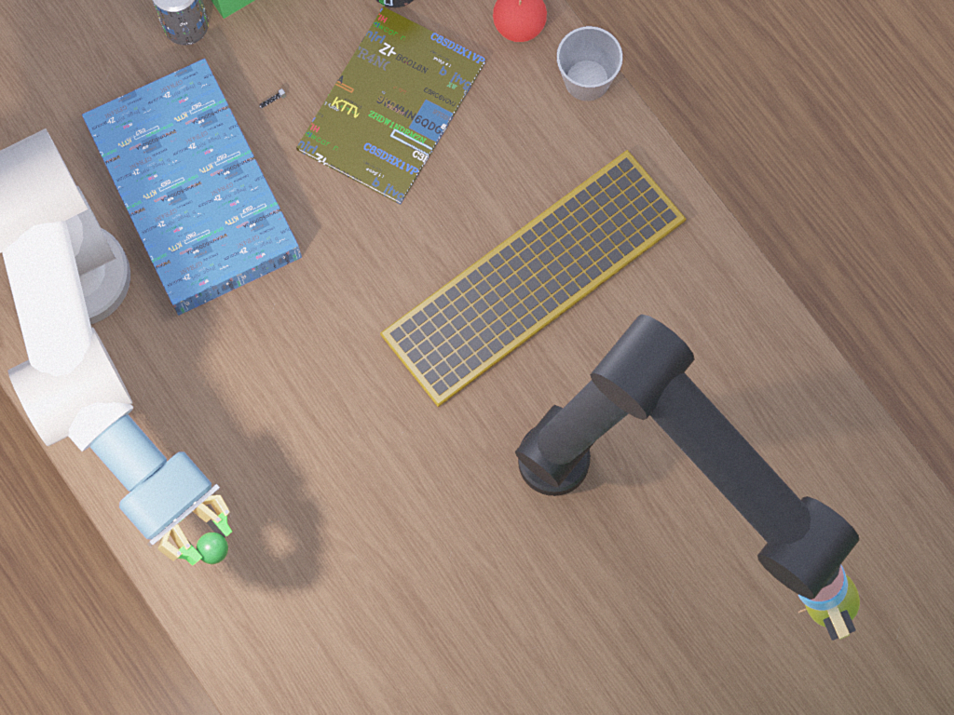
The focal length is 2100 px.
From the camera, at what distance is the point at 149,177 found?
2.894m

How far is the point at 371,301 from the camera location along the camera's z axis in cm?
289.8

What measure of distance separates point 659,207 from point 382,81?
1.413ft

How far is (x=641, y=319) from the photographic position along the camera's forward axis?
2.134 metres

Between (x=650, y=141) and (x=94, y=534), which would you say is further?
(x=94, y=534)

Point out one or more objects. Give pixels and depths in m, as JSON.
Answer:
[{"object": "cup", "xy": [589, 61], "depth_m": 2.985}, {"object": "keyboard", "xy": [532, 277], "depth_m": 2.887}]

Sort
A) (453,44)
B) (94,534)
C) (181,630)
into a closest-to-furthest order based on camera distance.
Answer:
(181,630)
(453,44)
(94,534)

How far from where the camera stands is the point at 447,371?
285.3 cm

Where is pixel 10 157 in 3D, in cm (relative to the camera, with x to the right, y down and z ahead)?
(-54.8, -23.5, 247.2)

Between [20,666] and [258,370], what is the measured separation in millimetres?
975

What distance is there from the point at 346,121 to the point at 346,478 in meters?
0.511

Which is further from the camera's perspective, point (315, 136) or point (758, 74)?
point (758, 74)

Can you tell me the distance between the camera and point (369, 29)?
2994mm

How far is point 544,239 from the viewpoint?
2.901 meters

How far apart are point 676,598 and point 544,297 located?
44.7 cm

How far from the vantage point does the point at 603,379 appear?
6.957ft

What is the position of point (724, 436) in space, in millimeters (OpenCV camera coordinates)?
(252, 80, 2141)

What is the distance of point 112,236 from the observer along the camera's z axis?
2.892 meters
